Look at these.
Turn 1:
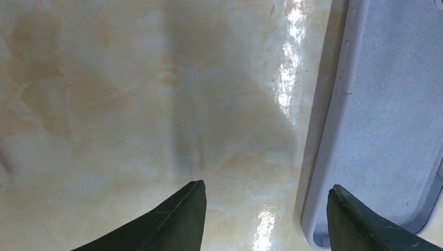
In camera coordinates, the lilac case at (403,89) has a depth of 15.7 cm.
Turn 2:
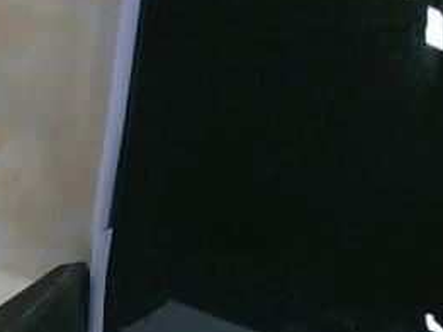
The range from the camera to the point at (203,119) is 13.1 cm.
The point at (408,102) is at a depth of 12.6 cm.
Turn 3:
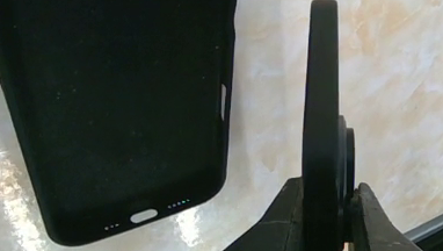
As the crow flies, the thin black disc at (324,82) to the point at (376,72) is 14.6 cm.
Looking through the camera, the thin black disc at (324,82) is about 12.1 cm away.
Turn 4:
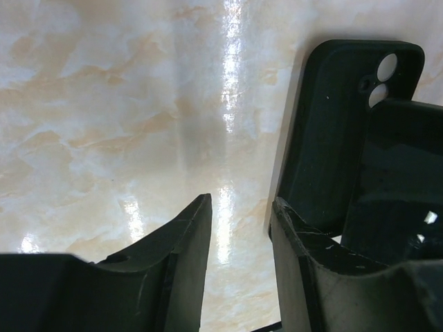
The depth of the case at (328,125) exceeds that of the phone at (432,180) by 2.7 cm.
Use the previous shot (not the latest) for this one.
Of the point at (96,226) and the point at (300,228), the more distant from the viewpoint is the point at (96,226).
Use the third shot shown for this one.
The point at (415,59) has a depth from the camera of 26.3 cm.
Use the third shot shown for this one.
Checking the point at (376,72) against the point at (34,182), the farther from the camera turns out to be the point at (376,72).
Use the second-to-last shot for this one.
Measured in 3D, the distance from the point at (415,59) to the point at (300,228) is 19.2 cm.
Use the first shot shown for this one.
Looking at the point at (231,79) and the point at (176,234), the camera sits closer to the point at (176,234).
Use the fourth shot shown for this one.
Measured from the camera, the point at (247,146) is 17.4 cm away.
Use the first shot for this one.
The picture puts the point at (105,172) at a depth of 15.0 cm.
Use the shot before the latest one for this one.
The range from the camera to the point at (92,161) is 20.7 cm.
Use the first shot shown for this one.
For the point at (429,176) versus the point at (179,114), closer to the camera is the point at (179,114).
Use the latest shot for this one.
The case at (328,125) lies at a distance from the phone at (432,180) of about 6.3 cm.
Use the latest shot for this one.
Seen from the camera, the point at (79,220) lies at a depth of 16.6 cm.
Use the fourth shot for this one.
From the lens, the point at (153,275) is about 5.5 cm away.
